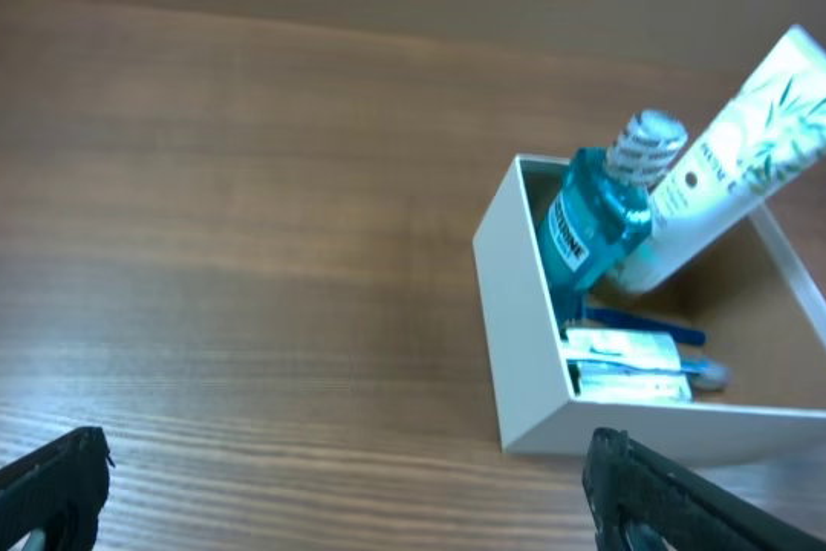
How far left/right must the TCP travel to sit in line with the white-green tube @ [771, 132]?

240 mm right

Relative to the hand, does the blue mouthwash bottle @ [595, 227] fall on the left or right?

Right

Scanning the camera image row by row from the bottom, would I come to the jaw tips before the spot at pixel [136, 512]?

No

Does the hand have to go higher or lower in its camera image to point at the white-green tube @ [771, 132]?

Up

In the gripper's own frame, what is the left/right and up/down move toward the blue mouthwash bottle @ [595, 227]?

155 mm right; 37 mm down

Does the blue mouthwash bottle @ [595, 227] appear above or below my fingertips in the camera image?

Above

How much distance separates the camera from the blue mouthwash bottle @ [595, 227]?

311 mm

